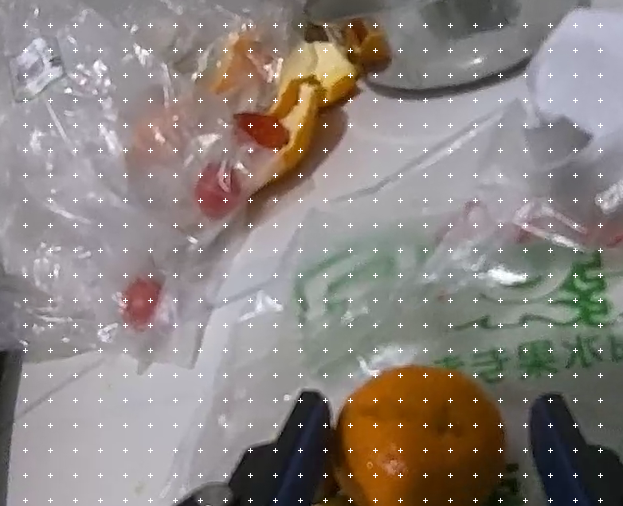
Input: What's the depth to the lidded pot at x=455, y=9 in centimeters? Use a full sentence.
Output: The distance from the camera to the lidded pot at x=455, y=9 comes out to 21.2 cm.
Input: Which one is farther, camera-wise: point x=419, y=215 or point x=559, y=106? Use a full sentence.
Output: Between point x=419, y=215 and point x=559, y=106, the more distant from the lens is point x=419, y=215.
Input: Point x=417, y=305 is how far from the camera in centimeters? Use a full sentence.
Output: The range from the camera to point x=417, y=305 is 13.4 cm.
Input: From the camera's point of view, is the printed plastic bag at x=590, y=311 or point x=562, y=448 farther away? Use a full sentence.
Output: Between point x=562, y=448 and the printed plastic bag at x=590, y=311, the greater distance from the camera belongs to the printed plastic bag at x=590, y=311.
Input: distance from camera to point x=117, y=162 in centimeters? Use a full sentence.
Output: From the viewpoint of this photo, point x=117, y=162 is 23.6 cm away.
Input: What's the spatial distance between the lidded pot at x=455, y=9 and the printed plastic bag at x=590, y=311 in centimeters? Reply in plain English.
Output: Straight-line distance, the lidded pot at x=455, y=9 to the printed plastic bag at x=590, y=311: 16.3 cm.
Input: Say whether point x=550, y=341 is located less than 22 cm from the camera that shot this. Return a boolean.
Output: True
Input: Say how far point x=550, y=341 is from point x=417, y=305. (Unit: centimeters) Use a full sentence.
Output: As the crow flies, point x=550, y=341 to point x=417, y=305 is 4.1 cm.
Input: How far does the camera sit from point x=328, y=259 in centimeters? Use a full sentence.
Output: In camera coordinates, point x=328, y=259 has a depth of 14.6 cm.
